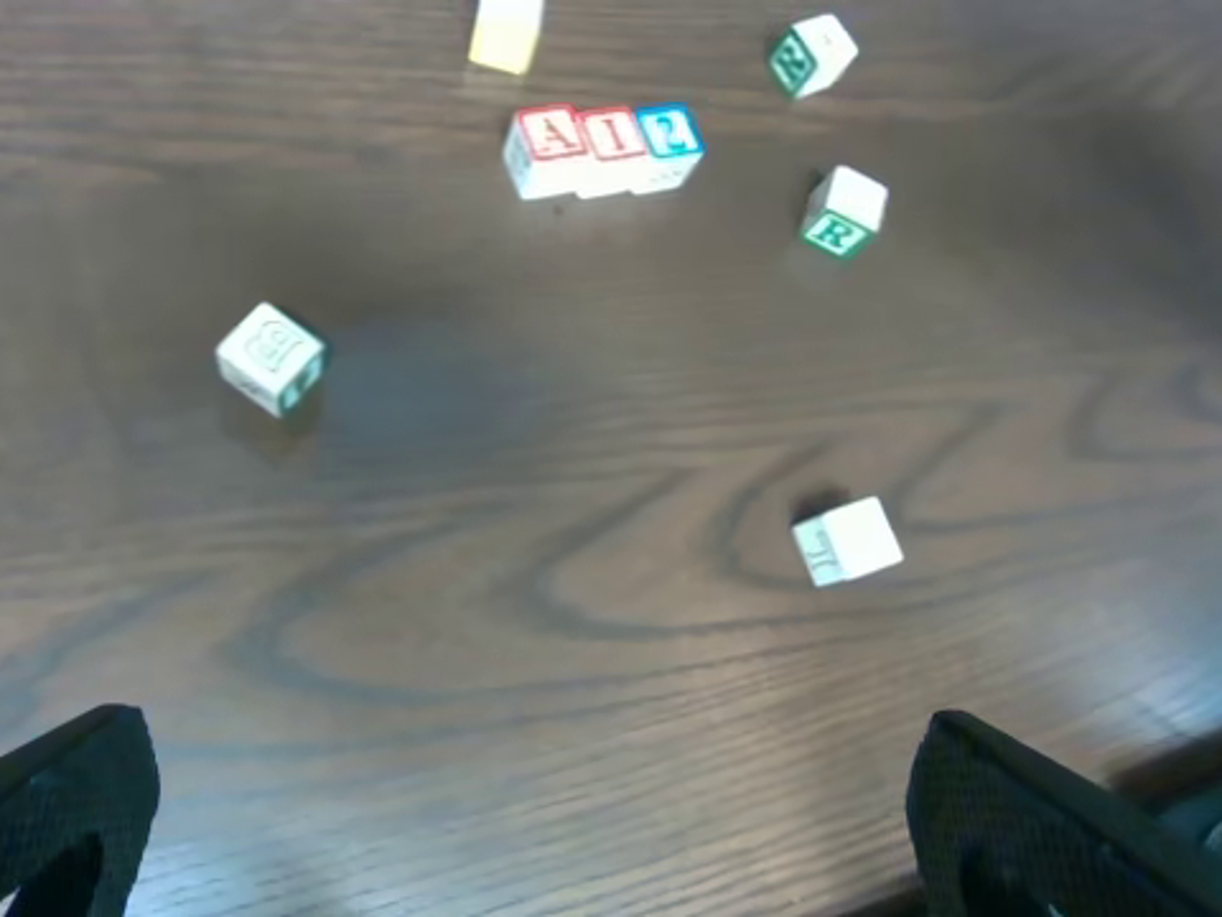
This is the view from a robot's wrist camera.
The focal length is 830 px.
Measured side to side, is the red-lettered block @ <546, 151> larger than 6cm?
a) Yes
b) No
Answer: b
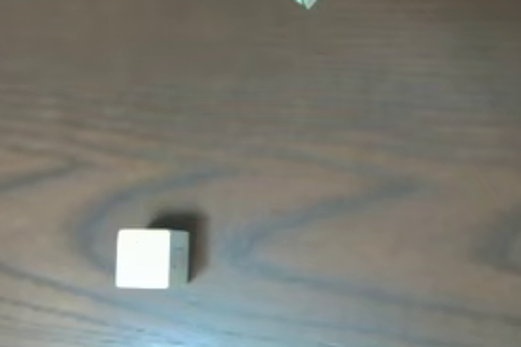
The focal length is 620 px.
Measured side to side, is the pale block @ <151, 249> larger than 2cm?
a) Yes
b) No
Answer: a
